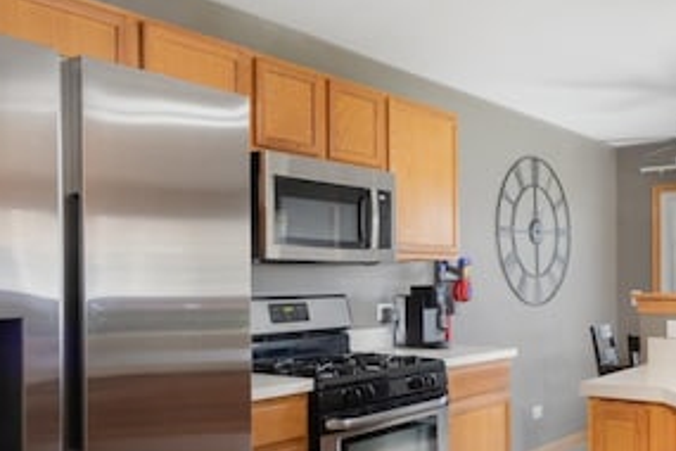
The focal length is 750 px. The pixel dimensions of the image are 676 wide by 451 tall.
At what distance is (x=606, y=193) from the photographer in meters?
6.25

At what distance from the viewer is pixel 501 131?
5.02 meters

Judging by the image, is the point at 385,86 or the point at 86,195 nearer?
the point at 86,195

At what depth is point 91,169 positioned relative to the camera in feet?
6.22

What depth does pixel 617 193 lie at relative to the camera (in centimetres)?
634

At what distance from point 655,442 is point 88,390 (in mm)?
1647

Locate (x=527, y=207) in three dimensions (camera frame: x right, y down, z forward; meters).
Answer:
(1.38, -0.13, 5.24)

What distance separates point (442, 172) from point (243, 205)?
6.27 ft

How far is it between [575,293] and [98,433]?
15.1ft

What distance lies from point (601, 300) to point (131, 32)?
15.2 feet

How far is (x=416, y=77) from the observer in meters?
4.35

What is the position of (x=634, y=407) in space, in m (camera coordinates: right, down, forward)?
(0.97, 0.59, 2.28)

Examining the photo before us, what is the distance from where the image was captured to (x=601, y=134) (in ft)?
19.2

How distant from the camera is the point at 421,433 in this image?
120 inches

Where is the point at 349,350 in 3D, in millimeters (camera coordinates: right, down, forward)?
(74, 616, 3675)

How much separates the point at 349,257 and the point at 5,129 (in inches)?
68.3

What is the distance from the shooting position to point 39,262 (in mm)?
1751

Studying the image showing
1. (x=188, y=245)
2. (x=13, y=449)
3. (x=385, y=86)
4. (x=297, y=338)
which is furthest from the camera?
(x=385, y=86)

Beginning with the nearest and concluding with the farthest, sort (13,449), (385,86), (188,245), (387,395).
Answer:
(13,449), (188,245), (387,395), (385,86)

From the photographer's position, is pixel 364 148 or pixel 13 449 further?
pixel 364 148

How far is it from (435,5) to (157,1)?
1.10m

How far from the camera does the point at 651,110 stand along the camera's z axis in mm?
4964
